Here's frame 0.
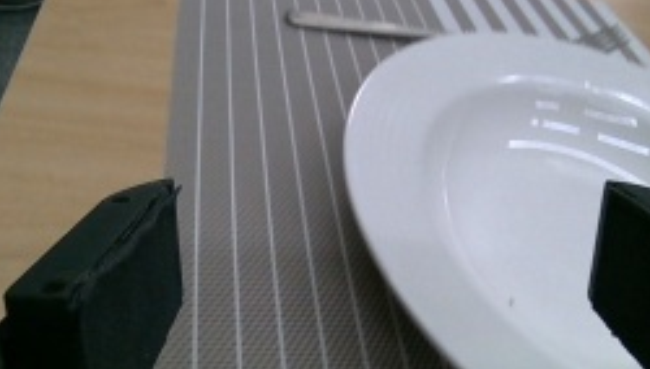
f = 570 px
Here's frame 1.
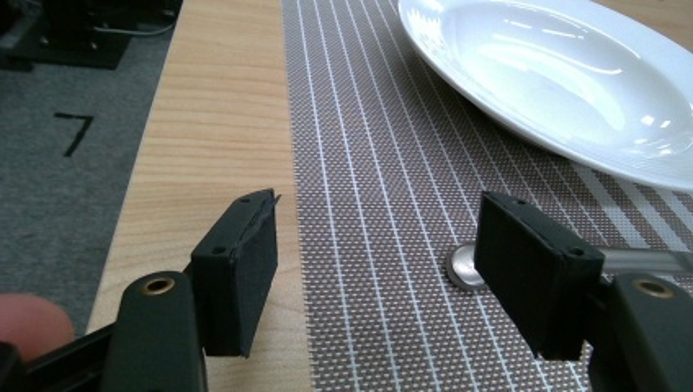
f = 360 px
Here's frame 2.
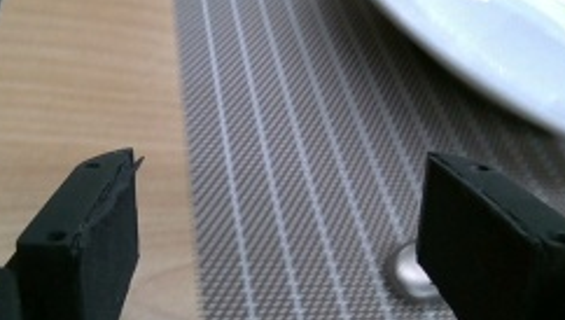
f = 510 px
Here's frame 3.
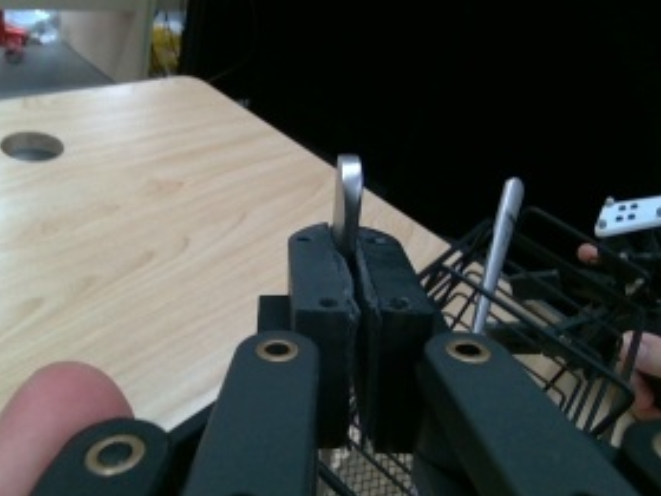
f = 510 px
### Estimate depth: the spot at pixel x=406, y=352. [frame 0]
18.0 cm or so.

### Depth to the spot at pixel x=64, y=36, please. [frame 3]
Roughly 213.6 cm from the viewpoint.

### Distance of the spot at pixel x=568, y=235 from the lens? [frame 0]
About 22.3 cm from the camera.

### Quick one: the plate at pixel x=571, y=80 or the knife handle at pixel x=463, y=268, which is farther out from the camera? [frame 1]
I'd go with the plate.

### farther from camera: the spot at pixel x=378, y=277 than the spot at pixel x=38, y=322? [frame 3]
no

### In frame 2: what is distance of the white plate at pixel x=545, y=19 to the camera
The camera is 27.3 cm from the white plate at pixel x=545, y=19.

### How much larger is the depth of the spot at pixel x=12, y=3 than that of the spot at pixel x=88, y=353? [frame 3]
The spot at pixel x=12, y=3 sits 116.2 cm further back.

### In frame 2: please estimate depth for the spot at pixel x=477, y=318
Maybe 8.6 cm.

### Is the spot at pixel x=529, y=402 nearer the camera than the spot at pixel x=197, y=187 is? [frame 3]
yes

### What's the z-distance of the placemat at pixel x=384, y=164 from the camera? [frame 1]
17.1 cm, roughly.

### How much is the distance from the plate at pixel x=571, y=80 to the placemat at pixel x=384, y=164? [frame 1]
About 17.0 cm apart.

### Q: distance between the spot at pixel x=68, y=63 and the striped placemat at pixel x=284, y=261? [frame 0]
It comes to 13.5 cm.

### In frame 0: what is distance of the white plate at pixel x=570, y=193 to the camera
Roughly 23.9 cm.

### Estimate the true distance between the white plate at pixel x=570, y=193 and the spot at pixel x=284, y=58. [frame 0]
Approximately 14.8 cm.

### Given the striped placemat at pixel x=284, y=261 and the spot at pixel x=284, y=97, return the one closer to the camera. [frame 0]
It's the striped placemat at pixel x=284, y=261.

